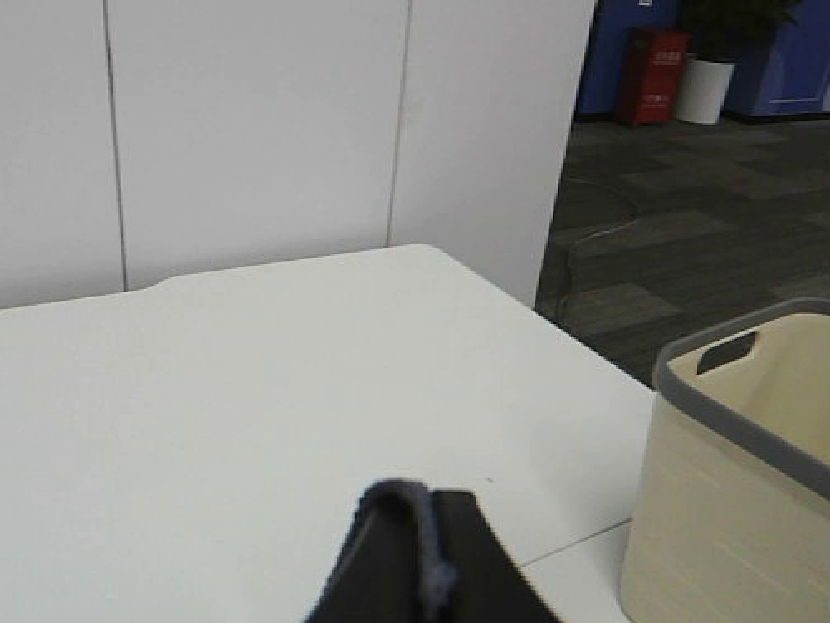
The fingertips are 38.1 cm off the work surface.
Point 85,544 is 0.0 cm above the work surface.
